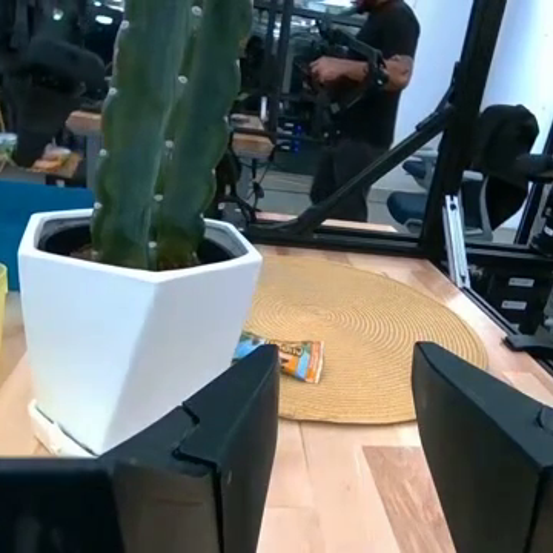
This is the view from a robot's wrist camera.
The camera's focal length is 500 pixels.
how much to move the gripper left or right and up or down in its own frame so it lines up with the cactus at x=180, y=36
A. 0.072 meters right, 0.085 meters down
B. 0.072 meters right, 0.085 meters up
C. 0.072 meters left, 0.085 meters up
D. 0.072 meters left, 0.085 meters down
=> C. 0.072 meters left, 0.085 meters up
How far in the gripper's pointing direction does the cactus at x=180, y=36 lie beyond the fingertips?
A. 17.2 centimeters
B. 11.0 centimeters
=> A. 17.2 centimeters
